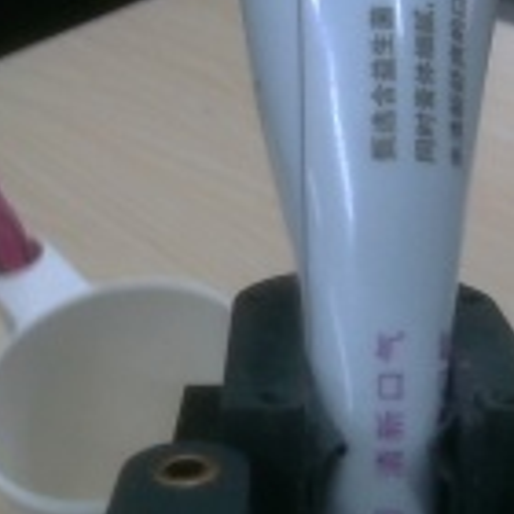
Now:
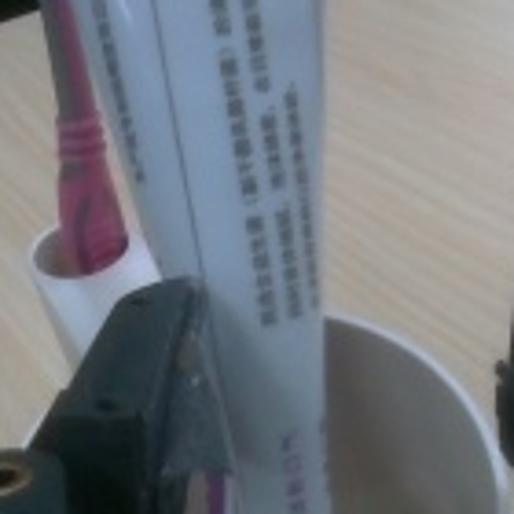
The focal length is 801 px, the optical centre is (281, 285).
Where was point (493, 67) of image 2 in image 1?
hidden
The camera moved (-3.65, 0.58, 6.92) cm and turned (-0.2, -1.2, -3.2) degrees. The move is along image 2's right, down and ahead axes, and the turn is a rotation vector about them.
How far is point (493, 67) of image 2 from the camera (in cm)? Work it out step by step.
Same point in image 1: hidden, so can't triangulate
Depth by eye ≈ 41.1 cm
